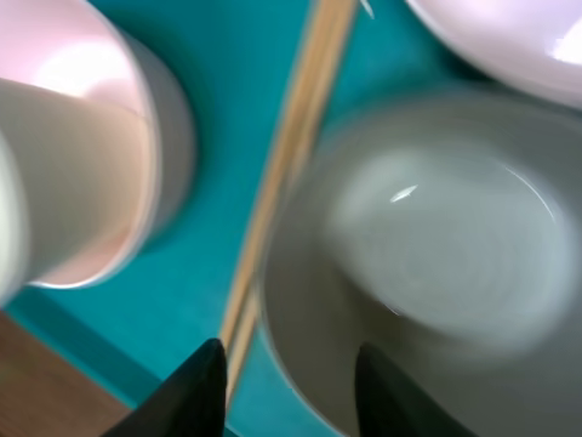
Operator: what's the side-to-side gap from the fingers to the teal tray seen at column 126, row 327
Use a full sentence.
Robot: Taken left-right from the claw, the teal tray seen at column 126, row 327 is located 9.1 centimeters to the left.
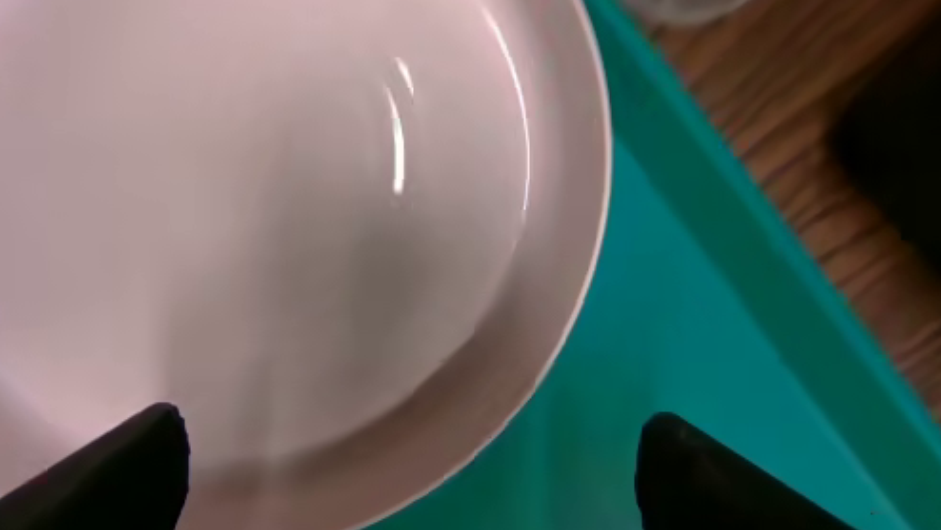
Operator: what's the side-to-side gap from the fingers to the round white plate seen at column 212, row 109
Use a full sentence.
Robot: Taken left-right from the claw, the round white plate seen at column 212, row 109 is located 5.4 centimeters to the left.
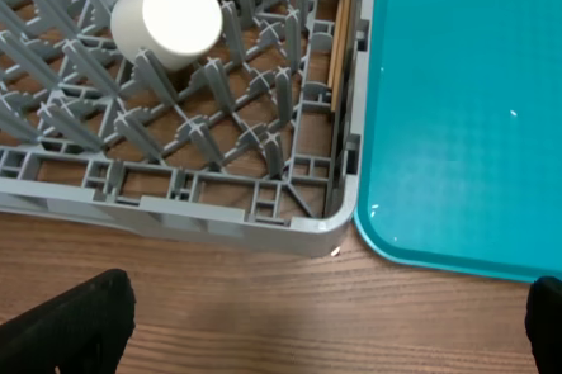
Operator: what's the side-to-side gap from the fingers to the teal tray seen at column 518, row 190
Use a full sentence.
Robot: Taken left-right from the claw, the teal tray seen at column 518, row 190 is located 17.3 centimeters to the right.
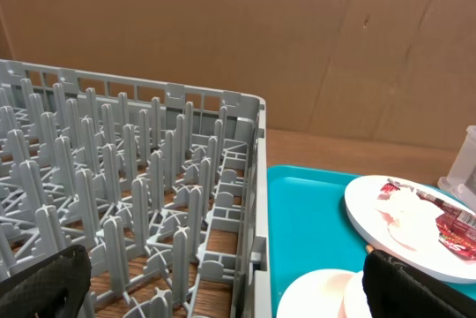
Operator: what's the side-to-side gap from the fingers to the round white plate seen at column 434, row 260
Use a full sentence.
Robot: Taken left-right from the claw, the round white plate seen at column 434, row 260 is located 23.5 centimeters to the right.
